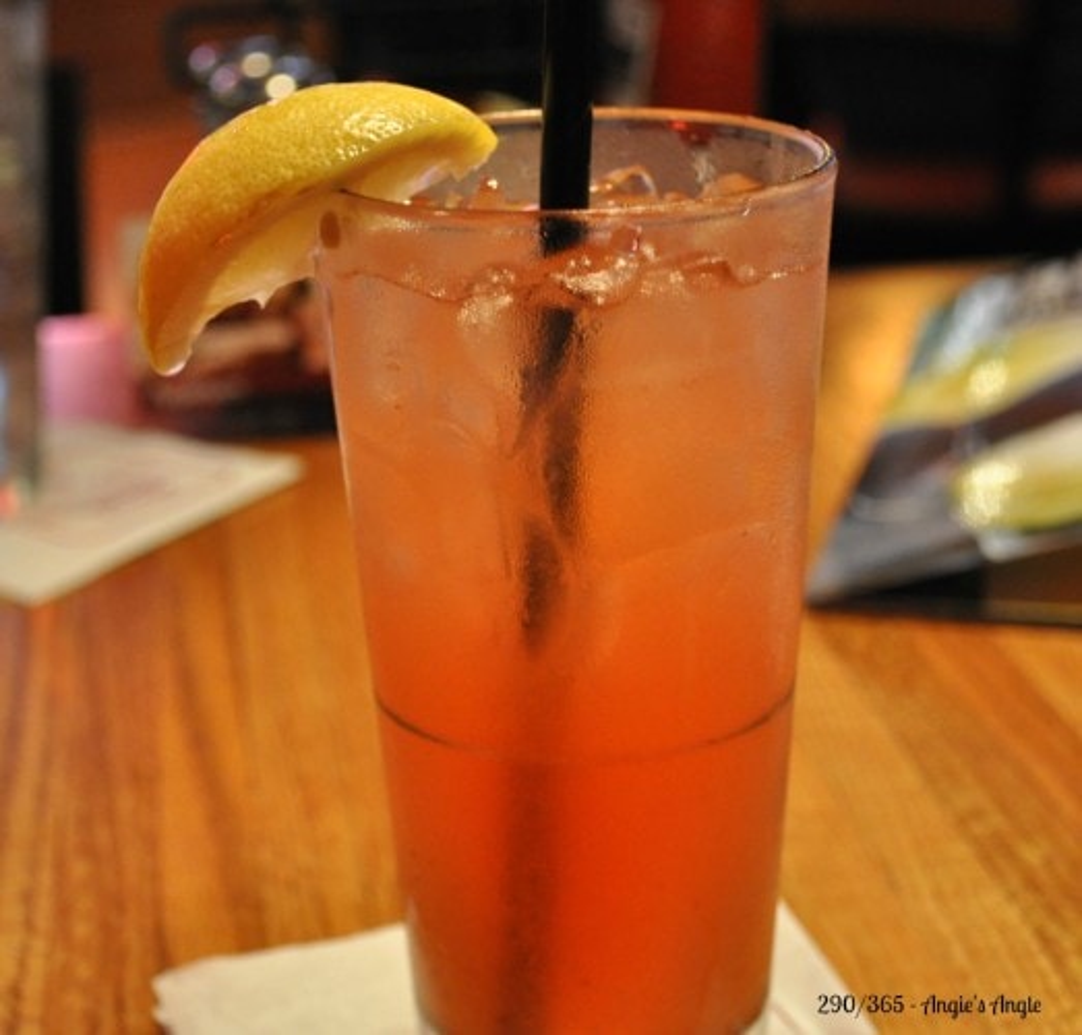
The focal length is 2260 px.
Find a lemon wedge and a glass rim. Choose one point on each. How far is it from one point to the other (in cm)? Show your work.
Lemon wedge: pixel (284, 195), depth ~ 36.6 cm
Glass rim: pixel (636, 210), depth ~ 35.3 cm
Offset in the image plane ~ 5.7 cm
Depth offset = 36.6 - 35.3 = 1.3 cm
Total distance = sqrt(offset in the image plane**2 + depth offset**2) = sqrt(5.7**2 + 1.3**2) = 5.8 cm
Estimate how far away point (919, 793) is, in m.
0.49
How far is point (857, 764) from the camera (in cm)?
50.7
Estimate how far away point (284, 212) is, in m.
0.37
